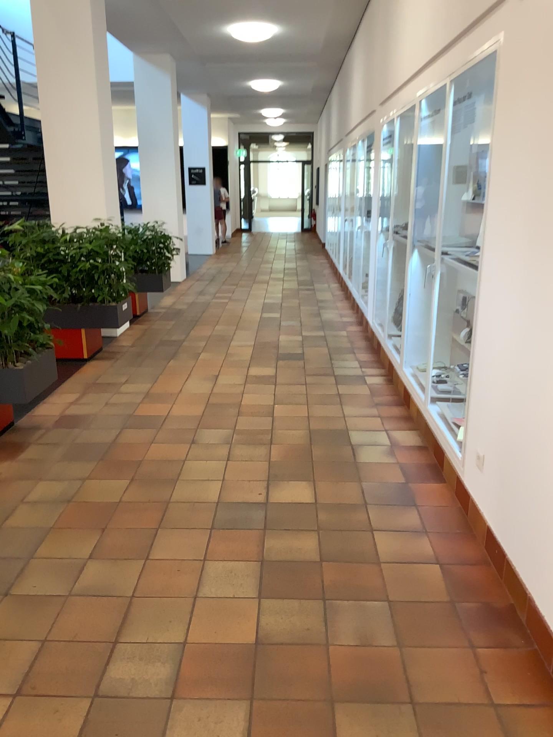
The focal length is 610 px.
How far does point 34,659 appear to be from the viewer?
2090mm

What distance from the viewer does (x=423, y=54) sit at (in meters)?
3.82

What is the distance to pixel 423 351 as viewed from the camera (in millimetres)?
4672

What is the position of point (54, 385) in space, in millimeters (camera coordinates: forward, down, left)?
(4738, 196, 1707)

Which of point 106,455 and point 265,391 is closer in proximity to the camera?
point 106,455

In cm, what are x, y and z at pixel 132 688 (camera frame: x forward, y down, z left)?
(199, 106, 46)

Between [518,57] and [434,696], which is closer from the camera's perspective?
[434,696]

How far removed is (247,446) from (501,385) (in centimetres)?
173

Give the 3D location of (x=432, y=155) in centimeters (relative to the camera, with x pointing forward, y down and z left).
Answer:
(433, -145, -111)

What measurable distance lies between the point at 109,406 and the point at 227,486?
1517 millimetres

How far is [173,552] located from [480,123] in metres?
3.33

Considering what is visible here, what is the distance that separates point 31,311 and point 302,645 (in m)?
2.62

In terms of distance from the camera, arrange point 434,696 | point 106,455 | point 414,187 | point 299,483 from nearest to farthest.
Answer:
point 434,696 < point 299,483 < point 106,455 < point 414,187

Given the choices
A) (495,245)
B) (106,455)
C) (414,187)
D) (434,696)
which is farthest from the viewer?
(414,187)

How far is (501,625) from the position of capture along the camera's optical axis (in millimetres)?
2271

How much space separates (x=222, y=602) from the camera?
7.84ft

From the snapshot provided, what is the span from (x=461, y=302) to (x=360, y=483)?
5.63 feet

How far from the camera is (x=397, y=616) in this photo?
231cm

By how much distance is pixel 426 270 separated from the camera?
4.56 metres

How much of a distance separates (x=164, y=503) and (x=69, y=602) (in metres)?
0.80

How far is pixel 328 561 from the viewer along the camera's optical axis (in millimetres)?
2646

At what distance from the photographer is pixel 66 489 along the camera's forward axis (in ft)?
10.7
